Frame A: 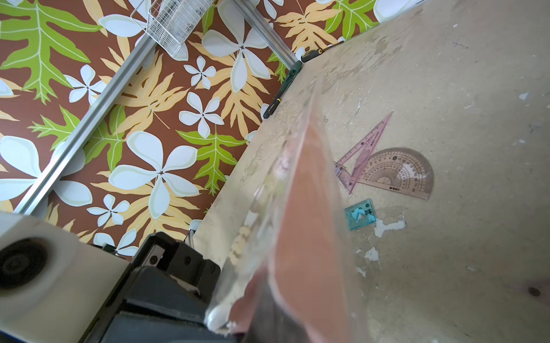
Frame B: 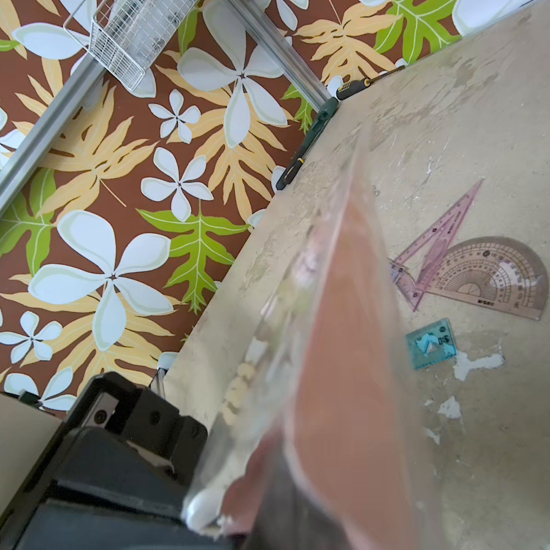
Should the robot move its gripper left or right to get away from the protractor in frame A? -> left
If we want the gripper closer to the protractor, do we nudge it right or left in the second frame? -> right
